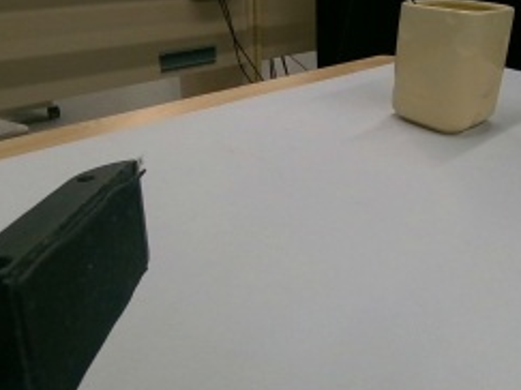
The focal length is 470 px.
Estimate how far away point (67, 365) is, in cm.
6.7
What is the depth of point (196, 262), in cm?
25.4
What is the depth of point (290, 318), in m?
0.218
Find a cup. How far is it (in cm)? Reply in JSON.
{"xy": [451, 63], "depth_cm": 39.3}
